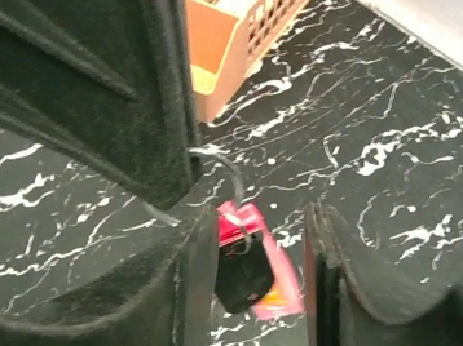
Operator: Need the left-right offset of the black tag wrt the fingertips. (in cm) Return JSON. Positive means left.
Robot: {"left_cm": 0.5}
